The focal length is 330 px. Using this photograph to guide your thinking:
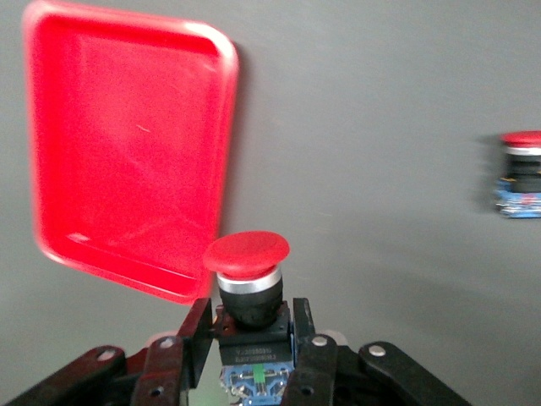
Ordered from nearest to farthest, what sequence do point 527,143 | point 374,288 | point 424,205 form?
point 527,143 < point 424,205 < point 374,288

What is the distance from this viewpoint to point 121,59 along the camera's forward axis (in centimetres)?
39.0

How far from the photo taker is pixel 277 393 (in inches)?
5.92

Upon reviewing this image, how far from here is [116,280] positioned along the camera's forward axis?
0.452 metres

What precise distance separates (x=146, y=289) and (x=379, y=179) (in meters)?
0.330

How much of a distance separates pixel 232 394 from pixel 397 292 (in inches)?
10.96

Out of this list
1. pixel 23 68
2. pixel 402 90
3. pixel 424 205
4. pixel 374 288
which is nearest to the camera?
pixel 402 90

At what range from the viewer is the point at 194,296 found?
0.421 metres

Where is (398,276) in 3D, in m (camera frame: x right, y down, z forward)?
(0.143, 0.079, 0.372)

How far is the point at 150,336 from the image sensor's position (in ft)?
1.629

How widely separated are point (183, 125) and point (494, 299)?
0.400 m

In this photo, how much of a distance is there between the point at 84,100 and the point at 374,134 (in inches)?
14.23

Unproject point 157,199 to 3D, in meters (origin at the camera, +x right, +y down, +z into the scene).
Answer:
(-0.151, -0.010, 0.427)

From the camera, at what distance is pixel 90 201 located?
0.458 metres

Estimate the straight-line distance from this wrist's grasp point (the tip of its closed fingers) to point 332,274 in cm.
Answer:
24.4

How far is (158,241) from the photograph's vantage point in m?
0.444

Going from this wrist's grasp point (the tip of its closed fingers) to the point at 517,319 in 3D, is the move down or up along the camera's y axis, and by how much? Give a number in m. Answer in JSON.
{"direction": "down", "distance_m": 0.059}

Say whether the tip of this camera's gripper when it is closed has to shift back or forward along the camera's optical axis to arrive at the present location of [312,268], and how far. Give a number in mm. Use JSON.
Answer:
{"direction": "forward", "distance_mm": 234}

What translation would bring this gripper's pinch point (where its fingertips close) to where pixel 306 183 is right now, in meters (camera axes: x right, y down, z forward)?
(0.048, -0.089, 0.209)

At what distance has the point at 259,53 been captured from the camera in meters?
0.349

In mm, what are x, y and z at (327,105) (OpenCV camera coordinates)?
(57, -107, 345)

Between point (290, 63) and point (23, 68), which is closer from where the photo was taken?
point (290, 63)

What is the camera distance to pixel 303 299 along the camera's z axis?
0.154 meters

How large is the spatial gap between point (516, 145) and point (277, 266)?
0.893 ft

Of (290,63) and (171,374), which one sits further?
(290,63)

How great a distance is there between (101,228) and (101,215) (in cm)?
2.1
